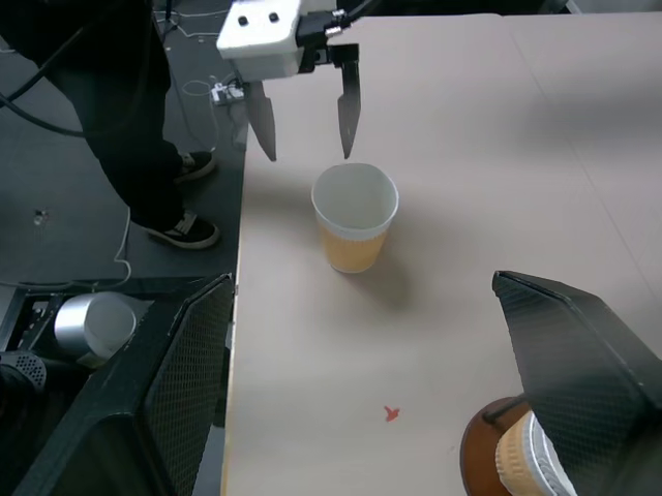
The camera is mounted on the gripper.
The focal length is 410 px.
1. Let me know how far beyond pixel x=633, y=436 the metal cylinder at x=93, y=326 sits along the viewing direction. [centimetres] Number only.
36.4
2. Let me know how far beyond pixel x=550, y=298 pixel x=287, y=444 sits along the viewing direction. [centimetres] Number only.
23.2
3. Let me know how far beyond pixel x=423, y=371 pixel x=291, y=259 sits along the viewing direction. [centimetres] Number only.
5.6
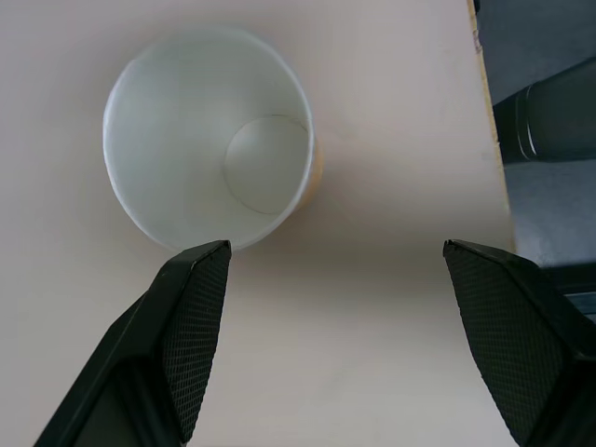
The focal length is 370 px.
4. Let me know how far beyond pixel x=316, y=284 pixel x=544, y=81 sits along the viewing direction. [centimetres] Number only.
16.2
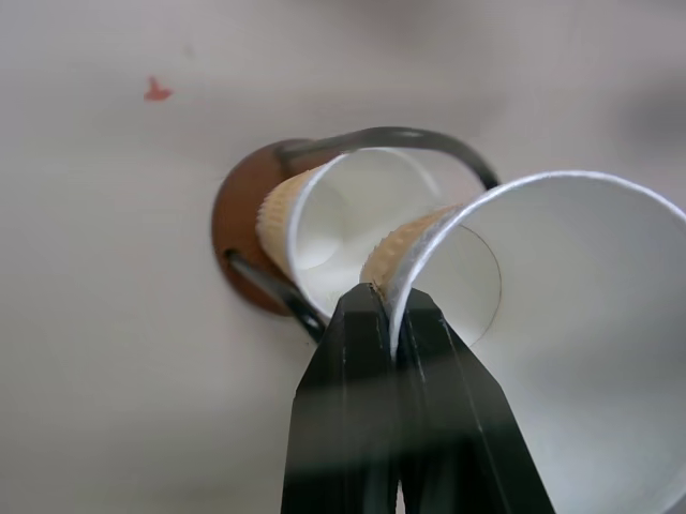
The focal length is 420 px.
5. Let me know how far beyond pixel x=198, y=169 pixel x=430, y=82 sits along the viewing direction. [centimetres] Number only.
5.3
